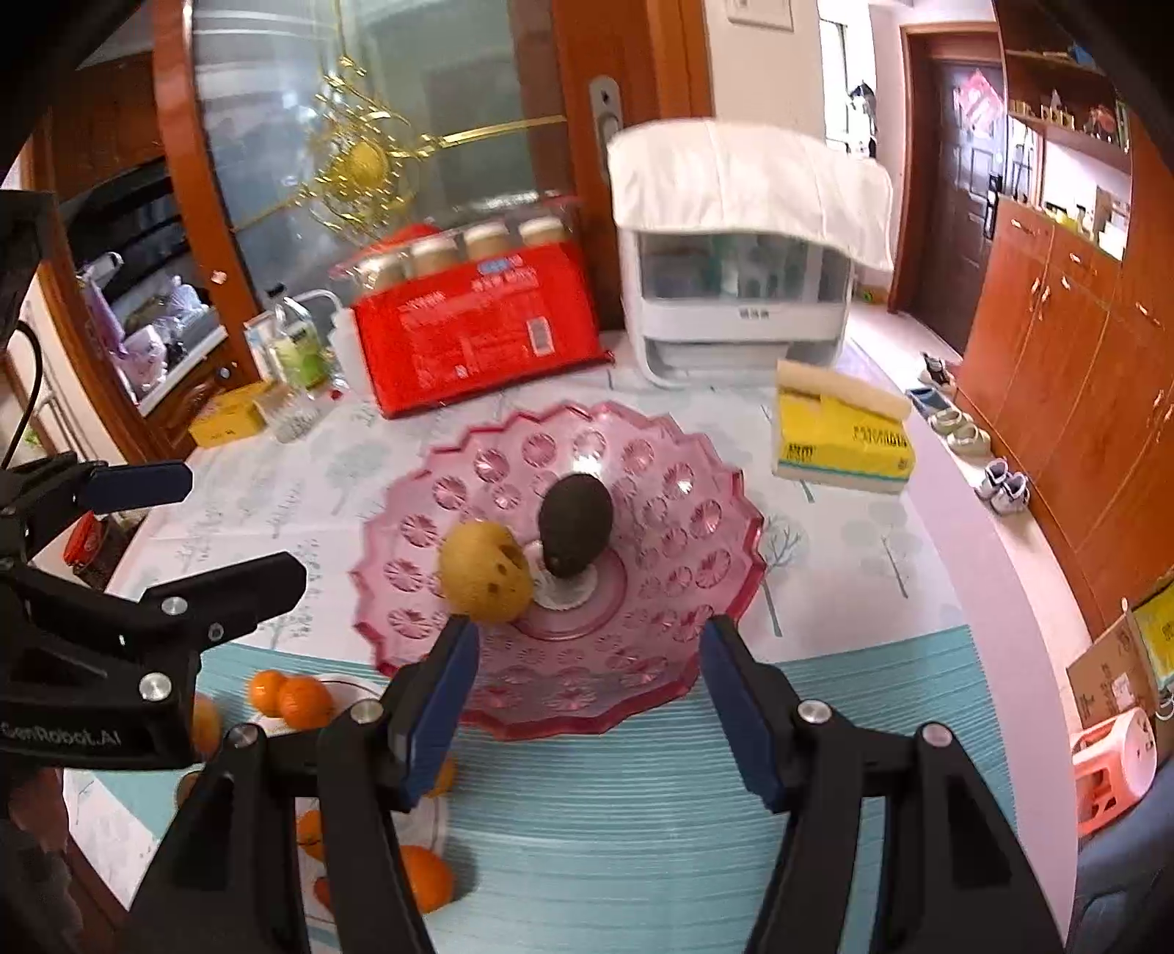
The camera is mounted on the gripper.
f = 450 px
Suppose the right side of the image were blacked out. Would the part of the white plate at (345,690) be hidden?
no
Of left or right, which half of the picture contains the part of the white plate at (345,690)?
left
